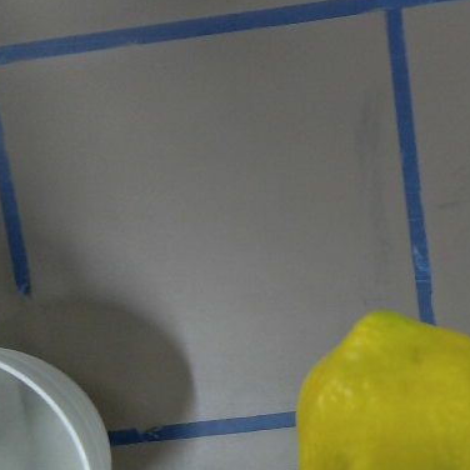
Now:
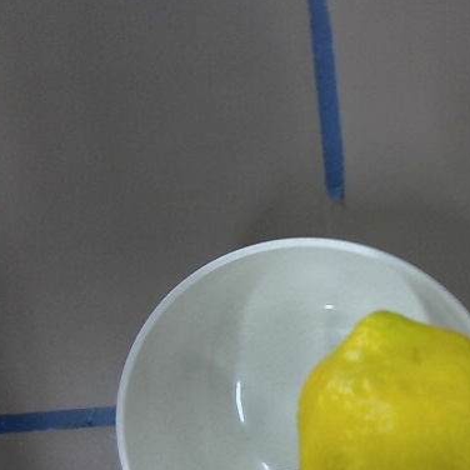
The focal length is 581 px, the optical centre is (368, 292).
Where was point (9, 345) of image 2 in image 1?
out of view
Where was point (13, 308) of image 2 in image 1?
out of view
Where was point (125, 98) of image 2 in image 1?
out of view
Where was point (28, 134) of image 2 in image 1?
out of view
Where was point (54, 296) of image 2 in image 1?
out of view
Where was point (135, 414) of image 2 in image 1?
out of view
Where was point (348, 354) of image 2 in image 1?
moved
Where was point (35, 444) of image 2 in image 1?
out of view
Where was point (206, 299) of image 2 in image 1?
out of view
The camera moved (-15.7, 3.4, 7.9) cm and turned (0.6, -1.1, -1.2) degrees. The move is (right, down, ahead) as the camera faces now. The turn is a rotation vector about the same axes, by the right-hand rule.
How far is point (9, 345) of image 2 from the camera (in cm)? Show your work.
Same point in image 1: out of view, so can't triangulate
Depth by eye ≈ 30.1 cm
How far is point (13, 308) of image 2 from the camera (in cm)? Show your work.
Same point in image 1: out of view, so can't triangulate
Depth by eye ≈ 29.9 cm
